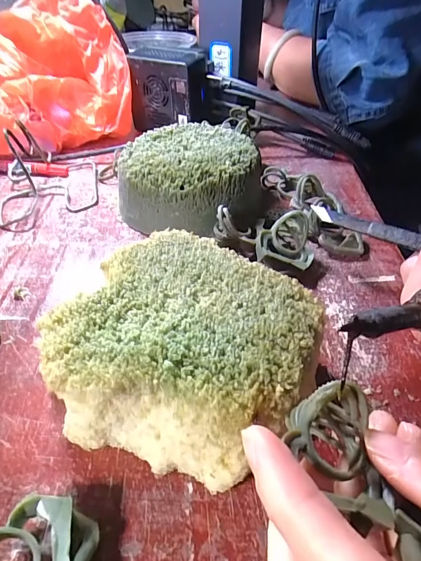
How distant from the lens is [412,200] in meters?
0.647

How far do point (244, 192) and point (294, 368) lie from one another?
0.492 feet

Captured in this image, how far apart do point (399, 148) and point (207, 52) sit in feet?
1.228

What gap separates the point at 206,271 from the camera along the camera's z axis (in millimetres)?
164

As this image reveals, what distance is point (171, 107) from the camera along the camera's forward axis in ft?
1.153

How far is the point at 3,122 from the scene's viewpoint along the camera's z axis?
306mm

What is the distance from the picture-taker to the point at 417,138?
0.555 meters

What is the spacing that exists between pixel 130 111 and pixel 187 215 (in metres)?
0.190

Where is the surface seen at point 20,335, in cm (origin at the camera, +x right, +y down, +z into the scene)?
(-10.3, 3.0, 19.1)

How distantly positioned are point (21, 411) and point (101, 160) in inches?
10.02

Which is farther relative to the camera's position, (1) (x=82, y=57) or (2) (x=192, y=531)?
(1) (x=82, y=57)

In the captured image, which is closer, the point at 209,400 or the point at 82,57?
the point at 209,400

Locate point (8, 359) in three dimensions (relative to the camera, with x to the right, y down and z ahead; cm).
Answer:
(-10.4, 4.1, 18.1)

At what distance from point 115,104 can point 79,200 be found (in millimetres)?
124

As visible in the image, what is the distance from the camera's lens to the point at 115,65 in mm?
347

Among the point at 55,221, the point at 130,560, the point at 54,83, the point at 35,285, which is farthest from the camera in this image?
the point at 54,83

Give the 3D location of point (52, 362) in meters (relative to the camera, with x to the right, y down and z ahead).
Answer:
(-0.058, 0.030, 0.128)

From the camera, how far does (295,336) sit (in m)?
0.138

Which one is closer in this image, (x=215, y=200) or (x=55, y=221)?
(x=215, y=200)

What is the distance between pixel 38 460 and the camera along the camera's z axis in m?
0.144

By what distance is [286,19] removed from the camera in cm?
55.3

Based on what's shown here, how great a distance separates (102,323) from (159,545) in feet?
0.272

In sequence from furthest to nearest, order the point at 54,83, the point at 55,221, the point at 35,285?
1. the point at 54,83
2. the point at 55,221
3. the point at 35,285
